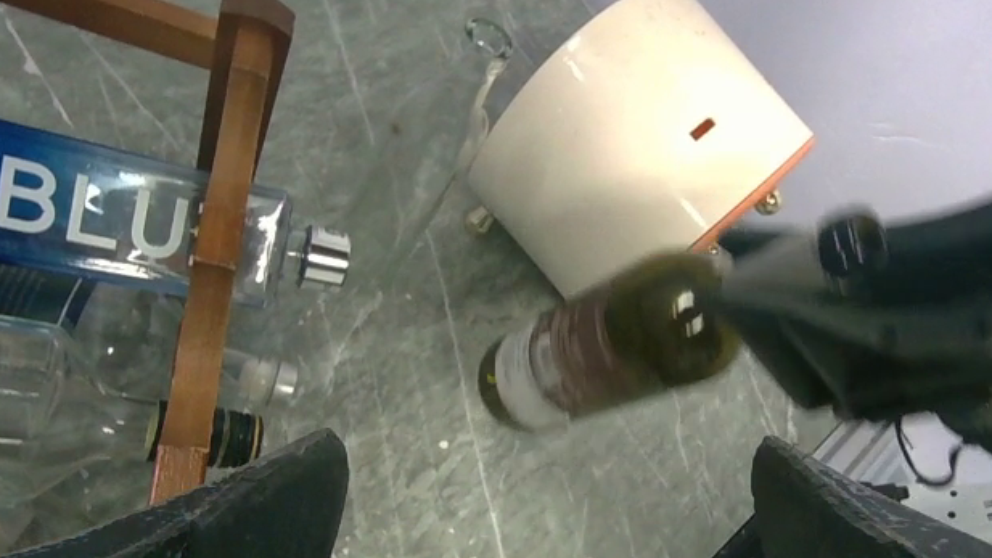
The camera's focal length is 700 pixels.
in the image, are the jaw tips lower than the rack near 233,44 Yes.
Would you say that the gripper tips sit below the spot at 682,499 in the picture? No.
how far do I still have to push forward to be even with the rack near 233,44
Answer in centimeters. Approximately 21 cm.
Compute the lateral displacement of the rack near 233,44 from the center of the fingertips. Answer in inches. Roughly 6 in left for the rack near 233,44.
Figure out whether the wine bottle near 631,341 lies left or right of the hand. Right, that's it.
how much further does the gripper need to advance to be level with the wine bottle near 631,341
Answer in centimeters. 15 cm ahead.
